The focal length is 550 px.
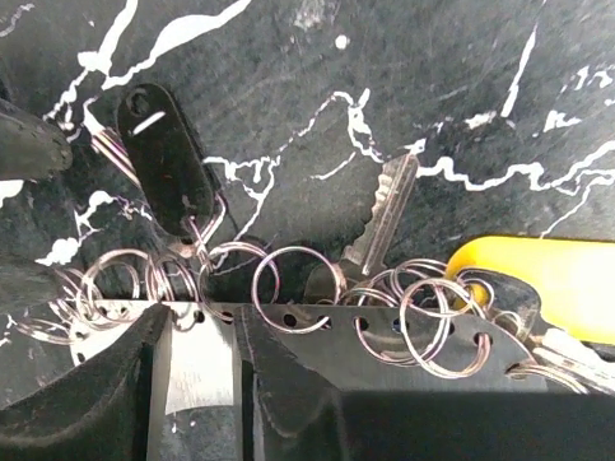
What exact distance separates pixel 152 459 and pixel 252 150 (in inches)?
3.30

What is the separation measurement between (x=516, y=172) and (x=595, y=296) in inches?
1.23

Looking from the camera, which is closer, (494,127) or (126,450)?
(126,450)

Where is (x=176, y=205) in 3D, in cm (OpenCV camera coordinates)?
(-4.0, -0.7, 16.3)

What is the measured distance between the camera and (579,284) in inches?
5.07

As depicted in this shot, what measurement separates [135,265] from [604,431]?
6.24 inches

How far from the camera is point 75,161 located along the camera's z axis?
0.581 ft

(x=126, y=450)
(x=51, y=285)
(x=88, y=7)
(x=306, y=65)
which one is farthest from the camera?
(x=88, y=7)

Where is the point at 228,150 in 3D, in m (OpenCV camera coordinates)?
(-0.023, -0.022, 0.156)

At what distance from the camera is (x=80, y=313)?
187 millimetres

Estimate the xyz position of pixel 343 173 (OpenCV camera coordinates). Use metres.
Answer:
(0.008, -0.014, 0.145)

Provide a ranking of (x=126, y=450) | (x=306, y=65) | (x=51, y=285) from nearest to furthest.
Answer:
(x=126, y=450), (x=51, y=285), (x=306, y=65)

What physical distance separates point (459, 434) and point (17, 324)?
210mm

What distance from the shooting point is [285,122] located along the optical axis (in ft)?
0.487

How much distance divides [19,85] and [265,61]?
95 mm

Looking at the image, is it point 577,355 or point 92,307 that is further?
point 92,307

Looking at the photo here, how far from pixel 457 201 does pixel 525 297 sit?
0.087 ft

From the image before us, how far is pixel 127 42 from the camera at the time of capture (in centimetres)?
16.2

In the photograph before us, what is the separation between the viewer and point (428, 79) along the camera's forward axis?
13.4 centimetres

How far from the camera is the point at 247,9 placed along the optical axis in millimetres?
147

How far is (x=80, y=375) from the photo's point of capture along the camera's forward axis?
8.8 cm

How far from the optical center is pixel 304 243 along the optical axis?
0.152 metres

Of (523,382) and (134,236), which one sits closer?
(523,382)
